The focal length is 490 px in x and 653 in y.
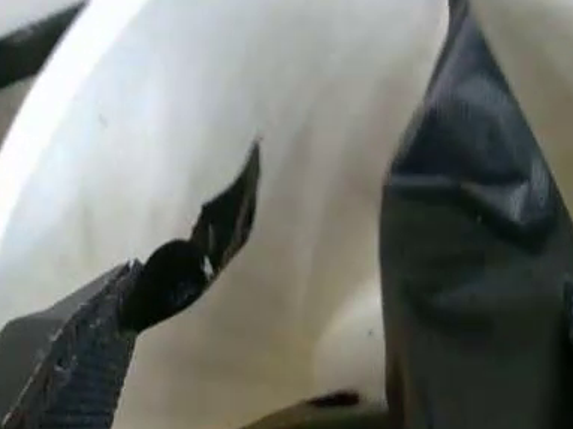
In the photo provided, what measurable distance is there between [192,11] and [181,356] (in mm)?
120

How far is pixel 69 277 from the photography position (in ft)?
0.572

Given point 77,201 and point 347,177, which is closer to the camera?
point 77,201

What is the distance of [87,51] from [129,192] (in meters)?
0.042

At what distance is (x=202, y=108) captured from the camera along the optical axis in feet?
0.597

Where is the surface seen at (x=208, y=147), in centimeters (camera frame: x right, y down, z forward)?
(-3.0, -1.9, 19.2)

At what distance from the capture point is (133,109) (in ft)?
0.562

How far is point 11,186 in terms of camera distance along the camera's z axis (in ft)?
0.508

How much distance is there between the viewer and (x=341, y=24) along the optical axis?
17.8cm

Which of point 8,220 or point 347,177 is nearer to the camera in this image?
point 8,220

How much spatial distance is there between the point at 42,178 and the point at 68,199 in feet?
0.036

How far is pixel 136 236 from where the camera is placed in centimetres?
19.0

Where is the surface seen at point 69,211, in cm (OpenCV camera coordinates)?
(-7.6, -0.1, 17.0)

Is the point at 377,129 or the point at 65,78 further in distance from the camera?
the point at 377,129

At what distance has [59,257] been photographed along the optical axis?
0.558ft

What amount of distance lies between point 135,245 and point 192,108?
0.152 feet

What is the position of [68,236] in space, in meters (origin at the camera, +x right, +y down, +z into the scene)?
(-0.077, 0.006, 0.171)

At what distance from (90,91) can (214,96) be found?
43 mm

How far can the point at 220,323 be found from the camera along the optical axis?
0.237 metres

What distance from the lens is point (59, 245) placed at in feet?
0.555
